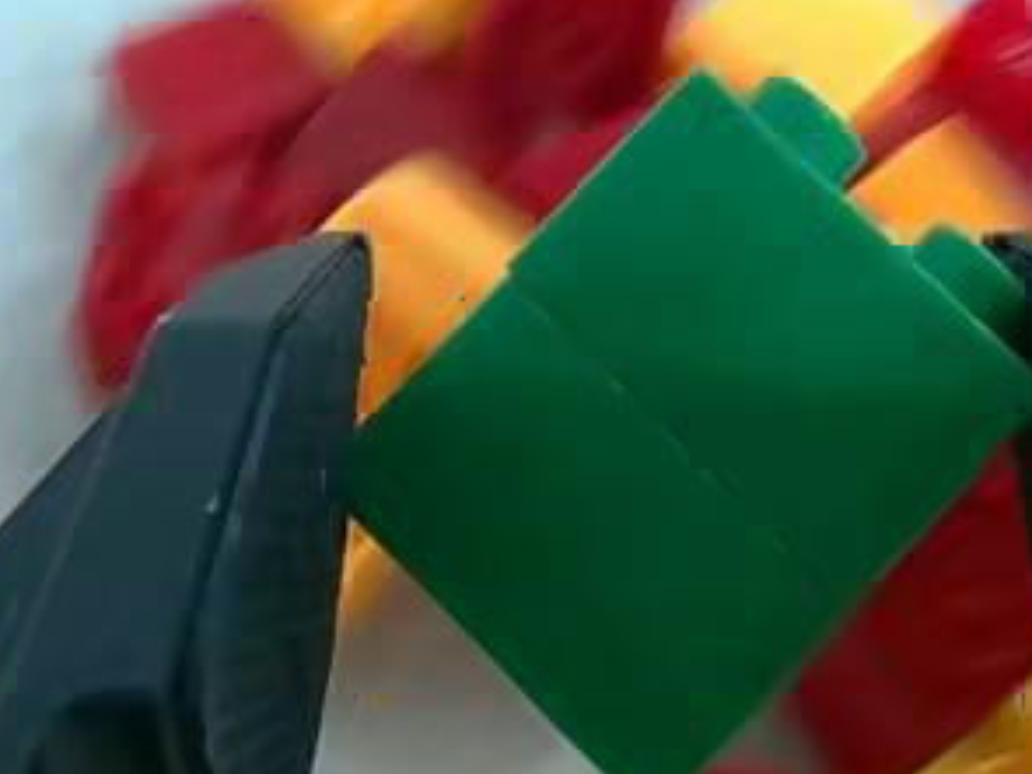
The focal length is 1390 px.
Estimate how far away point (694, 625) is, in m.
0.092
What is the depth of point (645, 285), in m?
0.093
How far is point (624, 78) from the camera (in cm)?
20.9
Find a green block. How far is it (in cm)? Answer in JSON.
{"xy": [543, 506], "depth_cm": 9.4}
